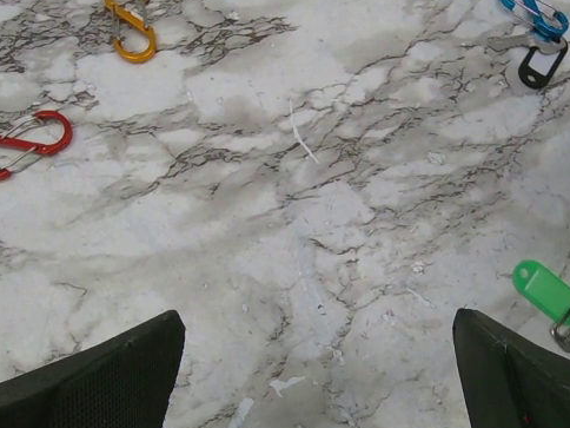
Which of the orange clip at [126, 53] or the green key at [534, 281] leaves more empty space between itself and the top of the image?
the green key
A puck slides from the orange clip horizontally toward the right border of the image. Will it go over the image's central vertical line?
yes
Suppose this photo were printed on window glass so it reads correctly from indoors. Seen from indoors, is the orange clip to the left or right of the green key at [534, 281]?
left
